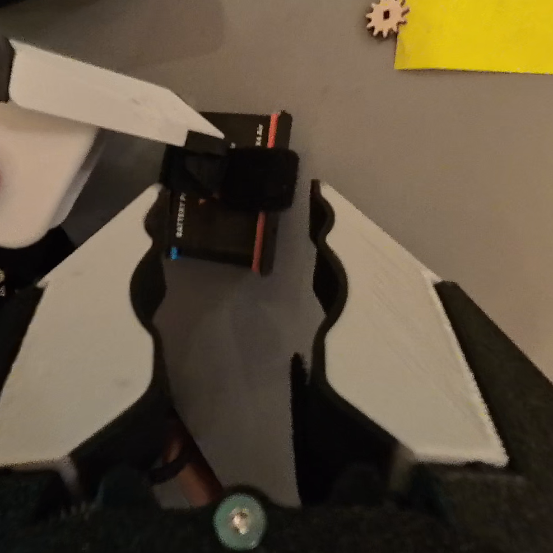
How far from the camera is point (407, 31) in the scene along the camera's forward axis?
0.152m

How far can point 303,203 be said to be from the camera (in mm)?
173

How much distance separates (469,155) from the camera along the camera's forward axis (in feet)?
0.502

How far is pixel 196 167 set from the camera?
151mm

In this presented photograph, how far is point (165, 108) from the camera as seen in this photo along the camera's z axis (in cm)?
13.0

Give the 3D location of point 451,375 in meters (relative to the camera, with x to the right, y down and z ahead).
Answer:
(0.028, 0.015, 0.078)

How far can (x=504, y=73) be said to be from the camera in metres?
0.146

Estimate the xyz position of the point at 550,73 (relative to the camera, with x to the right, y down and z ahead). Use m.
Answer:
(0.085, -0.065, 0.143)

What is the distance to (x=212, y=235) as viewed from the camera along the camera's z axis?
6.38 inches

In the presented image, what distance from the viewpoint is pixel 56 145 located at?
0.123 meters

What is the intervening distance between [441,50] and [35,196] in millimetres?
140

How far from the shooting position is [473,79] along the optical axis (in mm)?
149

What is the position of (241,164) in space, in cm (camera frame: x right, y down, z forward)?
(-1.3, -4.0, 15.3)
